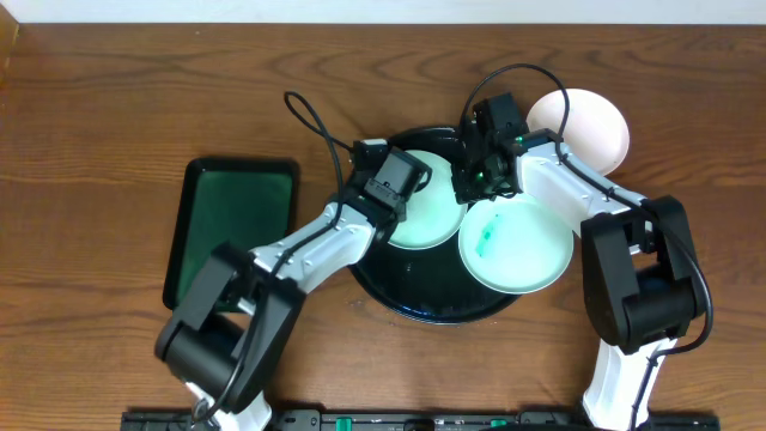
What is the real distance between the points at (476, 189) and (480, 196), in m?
0.013
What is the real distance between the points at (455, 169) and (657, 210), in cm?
38.6
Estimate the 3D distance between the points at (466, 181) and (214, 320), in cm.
48.9
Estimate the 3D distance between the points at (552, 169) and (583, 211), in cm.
8.9
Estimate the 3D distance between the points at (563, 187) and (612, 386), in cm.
22.8
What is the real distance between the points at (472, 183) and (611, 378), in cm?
36.2
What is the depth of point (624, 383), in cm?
58.5
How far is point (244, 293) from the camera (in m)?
0.498
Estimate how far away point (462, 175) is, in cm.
85.9
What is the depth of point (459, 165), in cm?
86.0
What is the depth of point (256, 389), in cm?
48.9
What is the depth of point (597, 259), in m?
0.501
